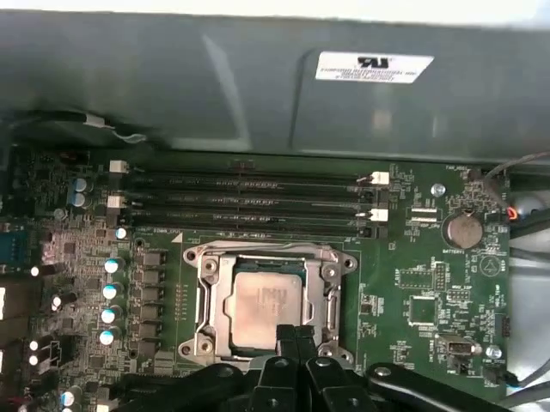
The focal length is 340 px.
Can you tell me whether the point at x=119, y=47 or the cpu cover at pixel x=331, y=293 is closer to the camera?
The point at x=119, y=47.

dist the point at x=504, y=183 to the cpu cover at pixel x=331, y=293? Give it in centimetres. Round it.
12 cm.

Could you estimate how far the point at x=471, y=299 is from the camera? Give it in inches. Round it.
8 in.

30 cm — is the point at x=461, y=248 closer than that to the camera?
Yes.

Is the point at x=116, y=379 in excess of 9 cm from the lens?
Yes.

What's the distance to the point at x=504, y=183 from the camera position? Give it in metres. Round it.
0.20 m.

